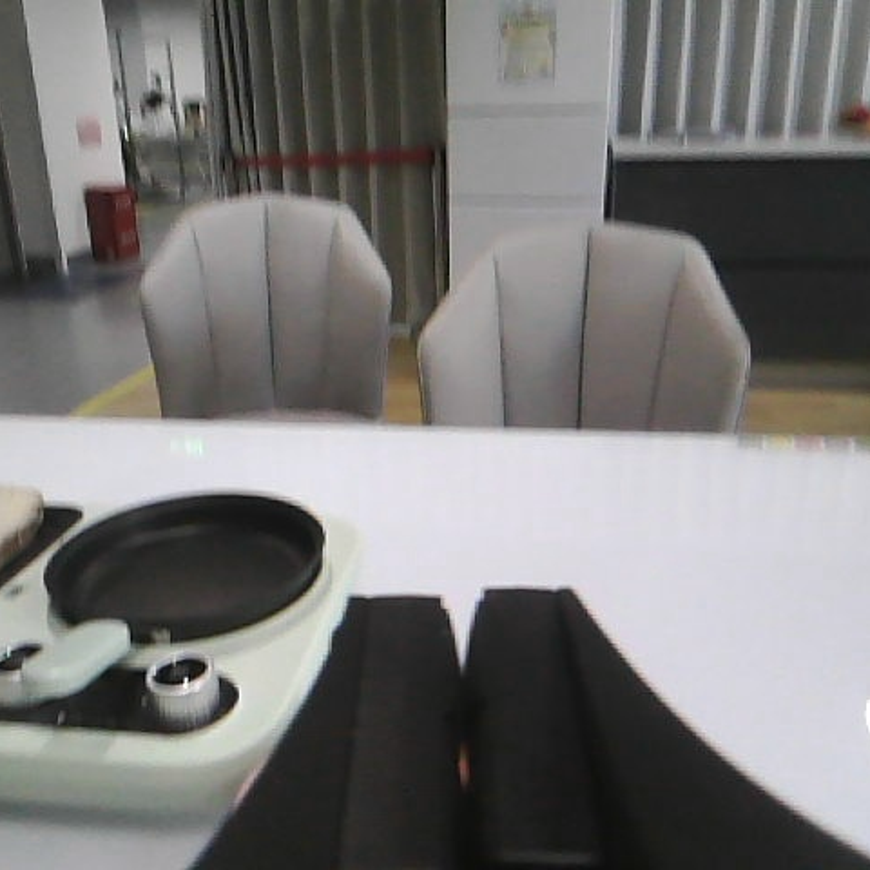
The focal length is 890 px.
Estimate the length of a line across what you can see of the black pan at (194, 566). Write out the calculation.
Actual size ≈ 15.9 cm
Opposite edges: (49, 594), (323, 542)
Apparent size = √((323 − 49)² + (594 − 542)²) = 279 px
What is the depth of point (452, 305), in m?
1.35
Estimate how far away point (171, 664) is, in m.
0.44
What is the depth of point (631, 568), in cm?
67.9
